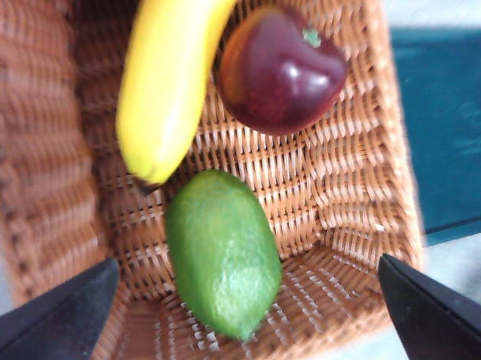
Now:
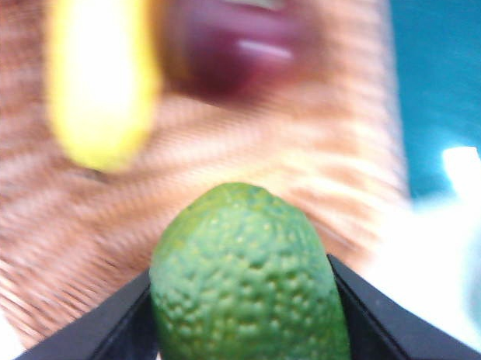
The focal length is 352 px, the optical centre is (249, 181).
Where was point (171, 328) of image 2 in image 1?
moved
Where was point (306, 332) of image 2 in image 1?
moved
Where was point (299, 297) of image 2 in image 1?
moved
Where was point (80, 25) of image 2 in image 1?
[187, 43]
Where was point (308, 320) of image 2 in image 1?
moved
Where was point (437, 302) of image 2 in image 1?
hidden
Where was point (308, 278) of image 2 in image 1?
moved
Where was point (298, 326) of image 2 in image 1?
moved
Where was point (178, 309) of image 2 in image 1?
moved
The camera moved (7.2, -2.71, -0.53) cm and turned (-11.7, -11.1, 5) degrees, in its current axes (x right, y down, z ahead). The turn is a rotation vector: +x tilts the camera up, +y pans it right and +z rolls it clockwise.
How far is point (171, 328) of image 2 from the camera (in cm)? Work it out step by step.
Match in image 1: it moved, so can't triangulate
Depth ~ 8.7 cm
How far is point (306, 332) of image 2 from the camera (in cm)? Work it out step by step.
Match in image 1: it moved, so can't triangulate
Depth ~ 8.4 cm
